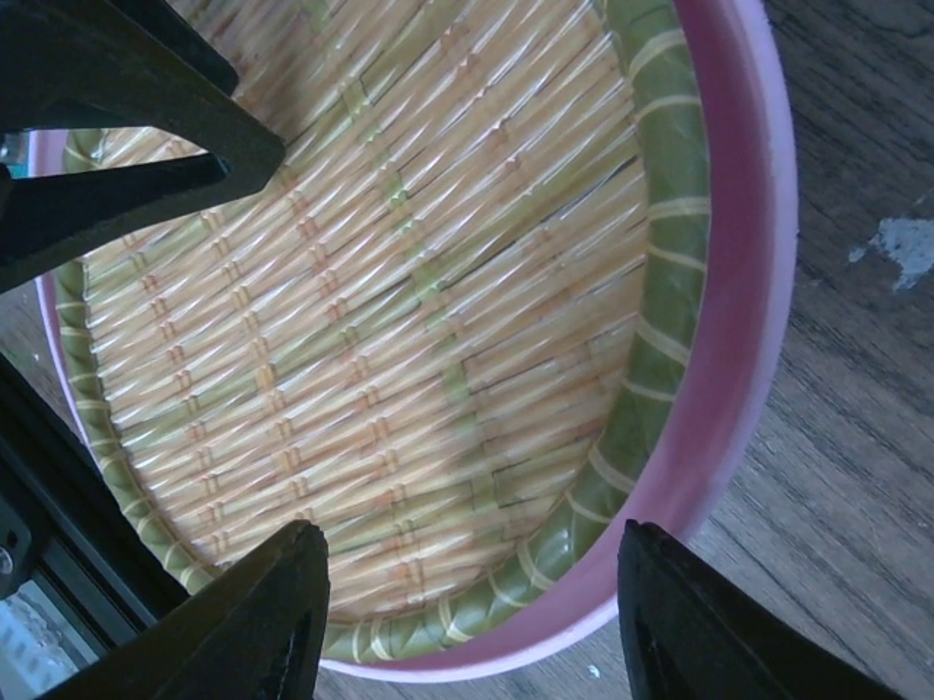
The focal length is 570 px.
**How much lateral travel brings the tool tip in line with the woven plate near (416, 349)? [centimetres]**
Left by 1.3 cm.

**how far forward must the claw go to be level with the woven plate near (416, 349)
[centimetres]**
Around 4.7 cm.

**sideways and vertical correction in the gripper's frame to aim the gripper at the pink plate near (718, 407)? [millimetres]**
Right by 41 mm, up by 23 mm.

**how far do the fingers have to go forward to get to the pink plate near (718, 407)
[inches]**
Around 0.4 in.

